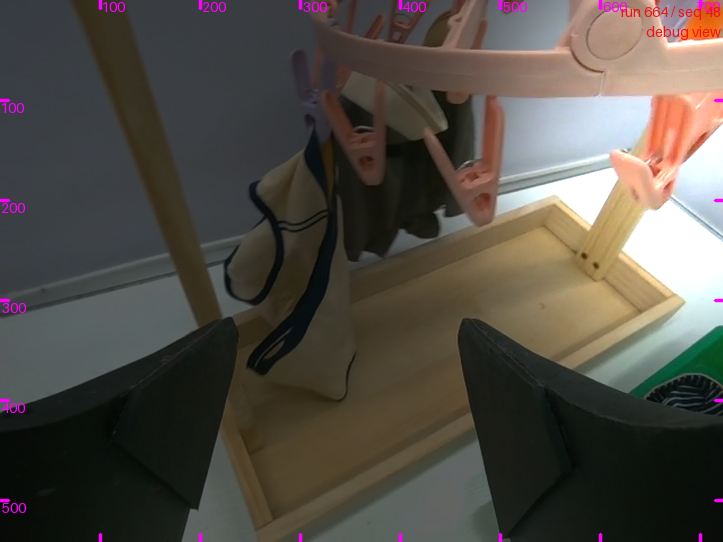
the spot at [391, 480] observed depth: 42.9 centimetres
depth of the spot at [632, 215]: 55.2 centimetres
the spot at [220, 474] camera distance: 43.9 centimetres
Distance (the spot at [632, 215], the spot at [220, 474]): 56.6 centimetres
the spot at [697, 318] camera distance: 61.0 centimetres
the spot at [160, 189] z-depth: 20.9 centimetres
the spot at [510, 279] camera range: 63.0 centimetres
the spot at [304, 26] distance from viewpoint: 49.2 centimetres
